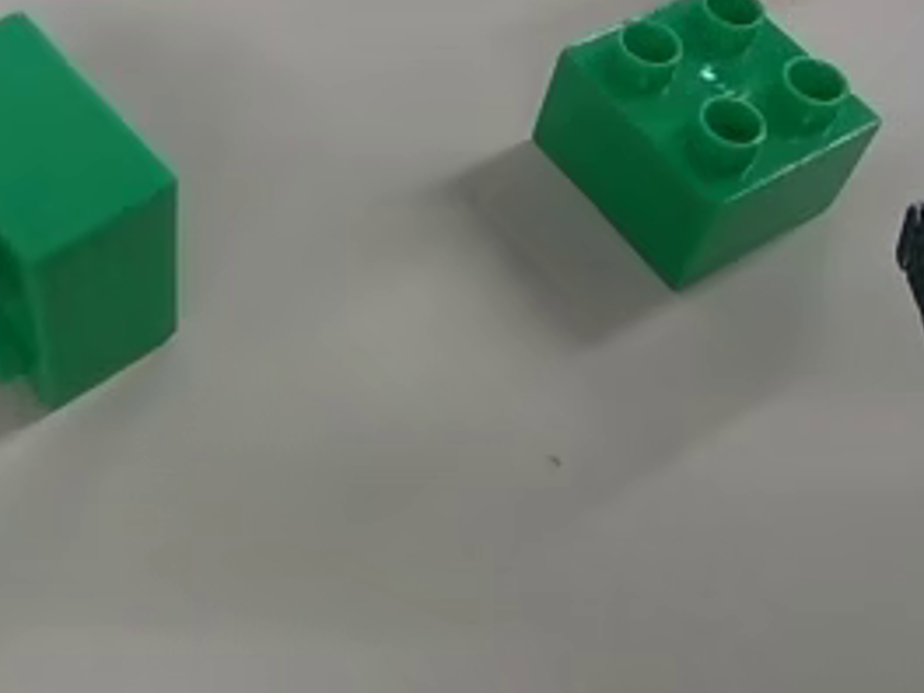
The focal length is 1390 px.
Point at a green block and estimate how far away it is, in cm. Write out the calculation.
Pixel: (691, 117)
Endpoints: (613, 29), (795, 223)
Size in pixels = sqrt((795 - 613)**2 + (223 - 29)**2) = 266 px
Real size ~ 3.7 cm
Depth = focal length * real size / size in pixels = 1390 * 3.7 / 266 = 19.3 cm
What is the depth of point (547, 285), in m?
0.183
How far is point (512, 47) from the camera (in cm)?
21.2
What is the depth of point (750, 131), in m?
0.179
